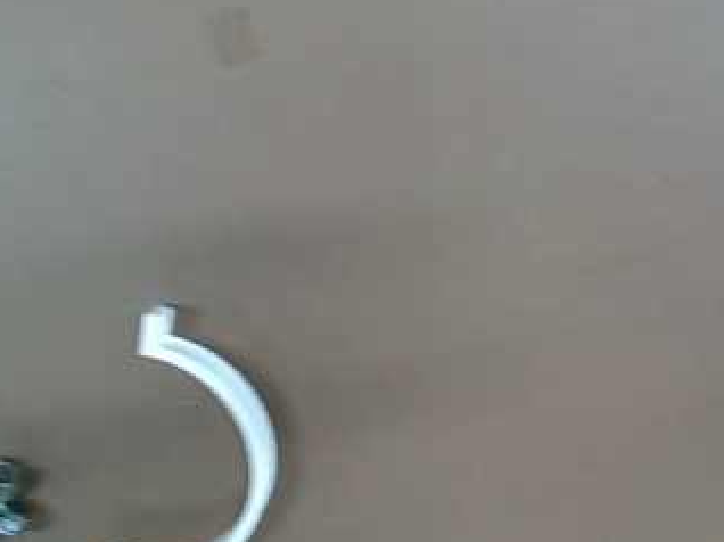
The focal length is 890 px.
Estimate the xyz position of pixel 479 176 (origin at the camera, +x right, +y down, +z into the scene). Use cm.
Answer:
(7.0, -5.5, 51.3)

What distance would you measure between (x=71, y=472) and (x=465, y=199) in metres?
0.304

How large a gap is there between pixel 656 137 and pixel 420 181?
0.141m

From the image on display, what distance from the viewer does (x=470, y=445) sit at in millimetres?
551

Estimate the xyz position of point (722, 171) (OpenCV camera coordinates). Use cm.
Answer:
(21.2, -5.8, 49.3)

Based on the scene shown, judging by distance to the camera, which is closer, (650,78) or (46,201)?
(650,78)

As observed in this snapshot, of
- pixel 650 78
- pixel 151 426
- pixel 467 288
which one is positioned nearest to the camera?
pixel 650 78

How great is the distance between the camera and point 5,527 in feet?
1.943

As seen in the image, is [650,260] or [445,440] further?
[445,440]

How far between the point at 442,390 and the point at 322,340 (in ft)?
0.262

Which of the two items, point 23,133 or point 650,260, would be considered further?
point 23,133

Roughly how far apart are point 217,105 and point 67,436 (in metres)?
0.230

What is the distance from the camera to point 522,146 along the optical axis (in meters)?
0.506

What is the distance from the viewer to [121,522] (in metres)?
0.595

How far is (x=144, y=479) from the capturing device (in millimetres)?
586

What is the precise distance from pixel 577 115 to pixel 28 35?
1.041ft

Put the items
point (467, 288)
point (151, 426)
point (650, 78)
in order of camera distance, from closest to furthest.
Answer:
point (650, 78) < point (467, 288) < point (151, 426)

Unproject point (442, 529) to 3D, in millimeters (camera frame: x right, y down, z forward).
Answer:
(53, 165, 566)

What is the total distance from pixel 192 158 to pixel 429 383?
0.195m

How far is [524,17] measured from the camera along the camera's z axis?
490 mm

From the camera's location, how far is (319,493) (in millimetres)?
572

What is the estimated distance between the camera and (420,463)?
559 mm

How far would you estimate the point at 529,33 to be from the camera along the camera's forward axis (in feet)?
1.613
